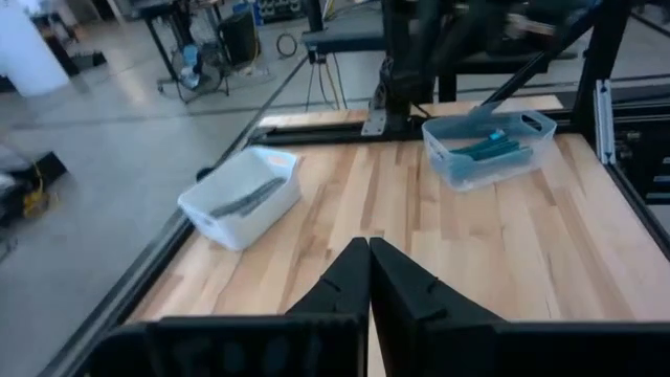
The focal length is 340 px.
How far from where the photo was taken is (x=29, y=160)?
300.3 centimetres

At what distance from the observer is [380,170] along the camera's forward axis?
0.693 m

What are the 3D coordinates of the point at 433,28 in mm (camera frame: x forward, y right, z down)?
(342, 97, -165)

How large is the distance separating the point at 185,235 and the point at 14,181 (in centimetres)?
295.7

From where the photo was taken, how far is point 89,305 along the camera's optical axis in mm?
1633

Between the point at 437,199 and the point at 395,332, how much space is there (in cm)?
54.5

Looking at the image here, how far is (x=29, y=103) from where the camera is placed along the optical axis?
4.290m

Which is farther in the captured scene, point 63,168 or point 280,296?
point 63,168

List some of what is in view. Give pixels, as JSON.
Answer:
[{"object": "transparent bin", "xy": [476, 174]}]

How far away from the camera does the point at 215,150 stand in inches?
106.04

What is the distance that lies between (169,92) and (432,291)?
4567 mm

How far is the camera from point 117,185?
8.185ft

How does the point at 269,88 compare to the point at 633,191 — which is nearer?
the point at 633,191

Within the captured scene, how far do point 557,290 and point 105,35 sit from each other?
6225 mm

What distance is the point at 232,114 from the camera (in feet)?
10.480

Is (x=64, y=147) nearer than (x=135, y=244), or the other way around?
(x=135, y=244)

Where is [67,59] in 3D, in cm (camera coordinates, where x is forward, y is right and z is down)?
(453.1, -365.7, -179.3)

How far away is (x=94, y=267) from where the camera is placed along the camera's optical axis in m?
1.843
